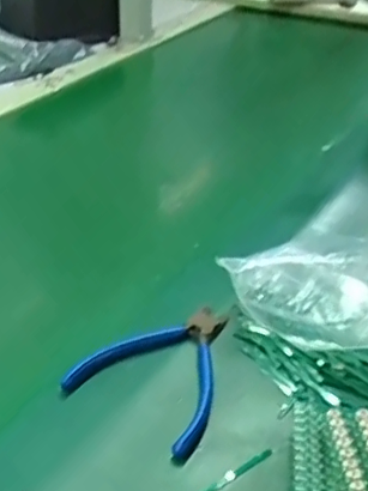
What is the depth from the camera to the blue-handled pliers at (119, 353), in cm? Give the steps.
Edge pixels: (62, 394), (227, 317)
Physical span parallel to the image plane ≈ 13.3 cm
Span in pixels = √((227 - 62)² + (394 - 317)²) = 182 px
Focal length ≈ 680 px
Depth = focal length · physical span / span in pixels = 680 · 13.3 / 182 = 49.7 cm
